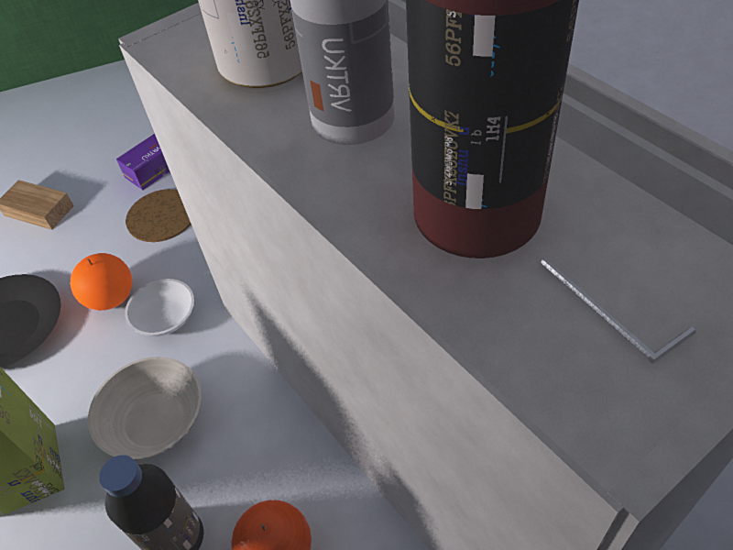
Along the viewing direction, how far away is the bottle at (148, 506)?
(a) 22.4in (b) 13.5in
a
Along the viewing direction, how far away is the coaster at (158, 216)?
(a) 61.5in (b) 37.3in
b
Along the viewing direction, how far away is the block at (35, 204)?
(a) 26.0in (b) 37.4in
b
Along the viewing direction, how far away is the bowl at (159, 307)?
(a) 212.4in (b) 33.4in (c) 61.8in (d) 114.6in
b
Along the viewing direction, how far away is the surface at (131, 286)?
(a) 18.7in (b) 59.8in (c) 33.5in
c
Along the viewing direction, how far away is the surface at (137, 478)?
(a) 139.9in (b) 40.5in (c) 21.8in (d) 75.3in
c
Along the viewing direction, how far away is the surface at (111, 472)?
(a) 21.7in (b) 38.9in
a
